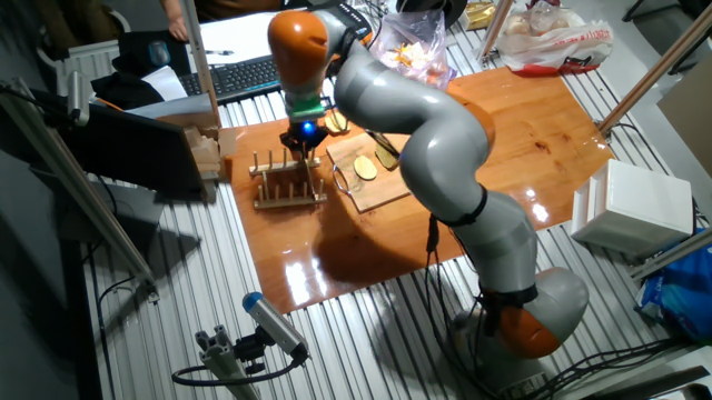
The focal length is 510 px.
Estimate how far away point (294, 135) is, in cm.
128.6
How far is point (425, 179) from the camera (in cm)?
88.1
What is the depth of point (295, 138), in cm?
129.8
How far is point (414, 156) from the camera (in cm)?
89.2
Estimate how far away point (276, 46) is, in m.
1.037
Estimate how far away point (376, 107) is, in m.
0.957
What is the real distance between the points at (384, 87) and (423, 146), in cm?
15.0
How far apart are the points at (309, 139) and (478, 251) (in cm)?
55.7
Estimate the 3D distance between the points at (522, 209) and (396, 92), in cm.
32.4
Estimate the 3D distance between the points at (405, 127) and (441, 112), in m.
0.086
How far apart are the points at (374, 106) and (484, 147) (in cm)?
21.8
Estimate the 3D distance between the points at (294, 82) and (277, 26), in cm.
13.1
